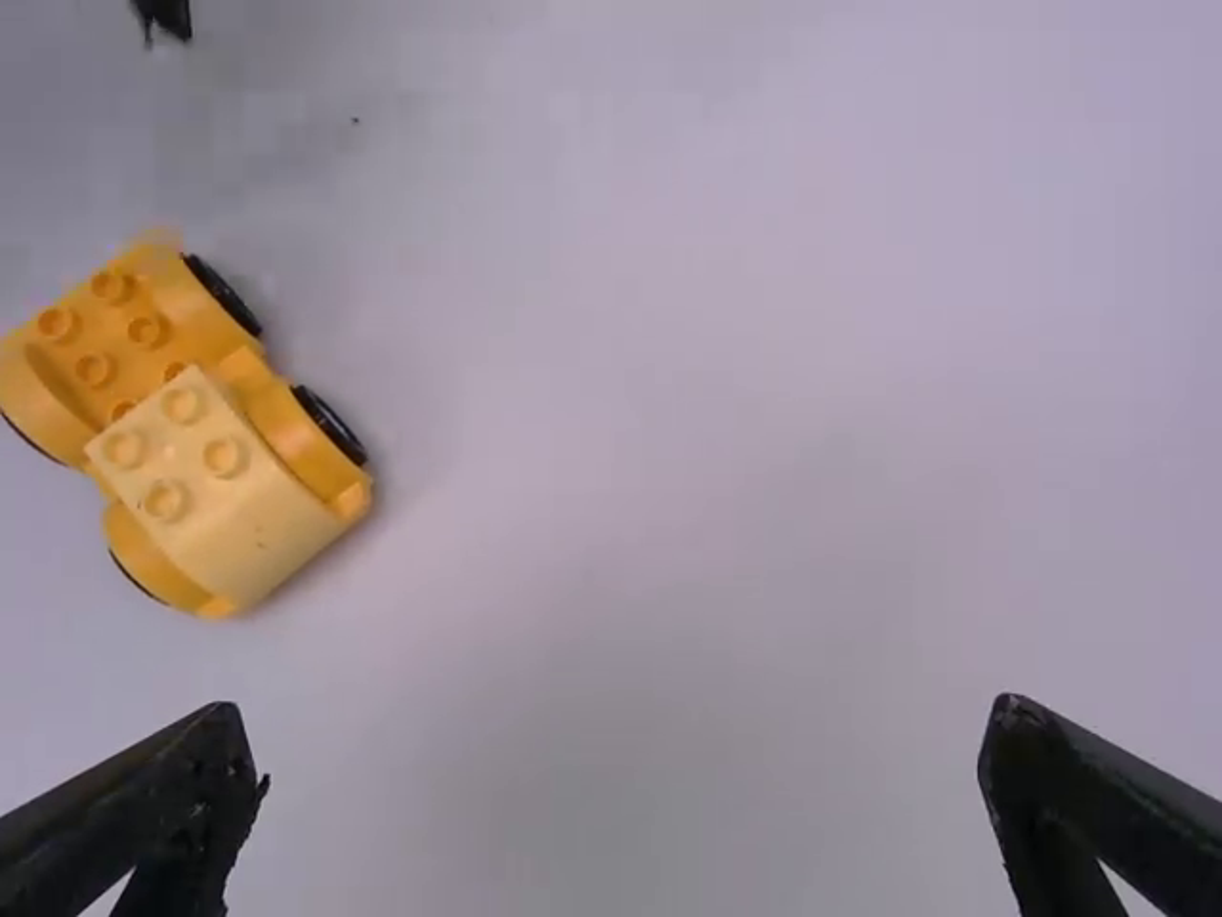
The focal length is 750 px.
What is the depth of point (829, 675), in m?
0.210
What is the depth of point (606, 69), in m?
0.235
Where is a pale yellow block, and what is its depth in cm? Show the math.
Location: (184, 459)
Endpoints: (134, 408), (289, 575)
Apparent size = sqrt((289 - 134)**2 + (575 - 408)**2) = 228 px
True size ~ 5.3 cm
Distance from the camera = focal length * true size / apparent size = 750 * 5.3 / 228 = 17.4 cm
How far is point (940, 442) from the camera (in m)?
0.222
